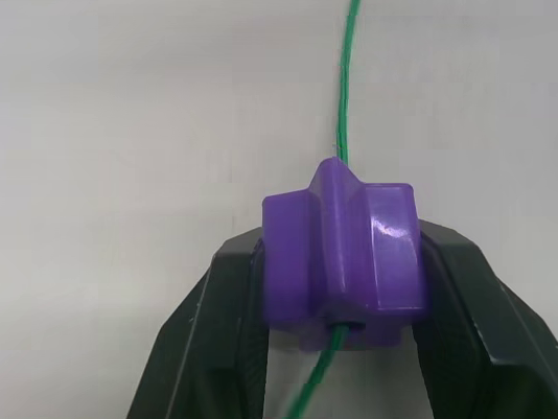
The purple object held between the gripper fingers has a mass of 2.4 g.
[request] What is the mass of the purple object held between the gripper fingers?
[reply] 2.4 g
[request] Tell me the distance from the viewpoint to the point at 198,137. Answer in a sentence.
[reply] From the lens, the point at 198,137 is about 12.5 cm away.
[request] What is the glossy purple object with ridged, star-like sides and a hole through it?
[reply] A bead
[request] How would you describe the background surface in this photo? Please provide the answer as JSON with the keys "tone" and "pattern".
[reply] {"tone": "light grey", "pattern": "plain"}
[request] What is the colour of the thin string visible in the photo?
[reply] The string is green.
